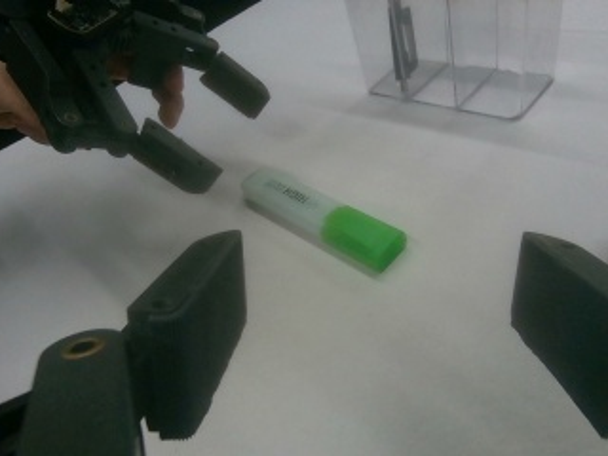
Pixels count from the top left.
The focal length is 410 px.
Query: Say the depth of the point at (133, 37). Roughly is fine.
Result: I'd estimate 235 mm.
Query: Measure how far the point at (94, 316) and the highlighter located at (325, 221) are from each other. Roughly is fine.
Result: Close to 146 mm.
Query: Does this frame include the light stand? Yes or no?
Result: no
